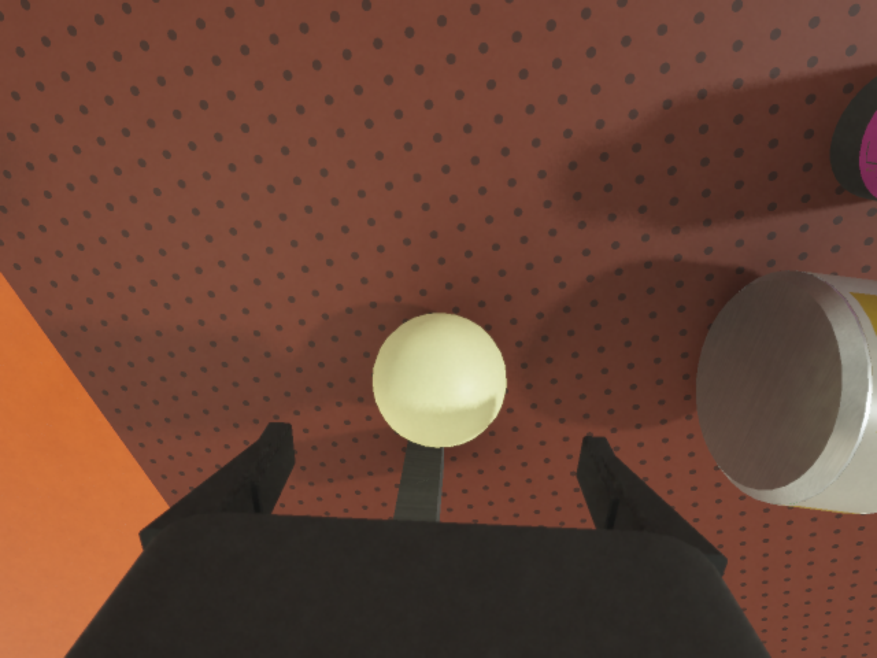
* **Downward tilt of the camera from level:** 64°
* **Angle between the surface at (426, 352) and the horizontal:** 53°
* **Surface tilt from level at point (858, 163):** 89°
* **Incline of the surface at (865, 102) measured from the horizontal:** 90°
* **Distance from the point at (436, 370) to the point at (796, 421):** 0.12 meters
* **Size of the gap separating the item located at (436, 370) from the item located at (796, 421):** 0.09 meters
